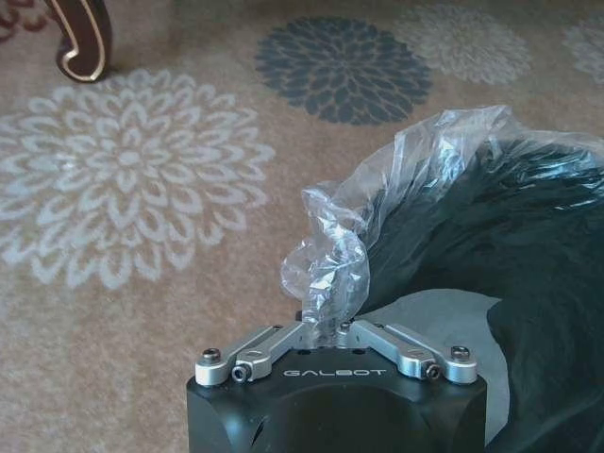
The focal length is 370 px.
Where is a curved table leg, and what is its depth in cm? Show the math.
Location: (85, 51)
Endpoints: (62, 42), (111, 33)
Span in pixels = sqrt((111 - 62)**2 + (42 - 33)**2) = 50 px
Physical span ~ 8.2 cm
Distance from the camera = focal length * physical span / span in pixels = 370 * 8.2 / 50 = 60.7 cm
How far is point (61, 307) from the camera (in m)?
0.450
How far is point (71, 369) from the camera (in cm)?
41.5
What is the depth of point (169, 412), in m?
0.404
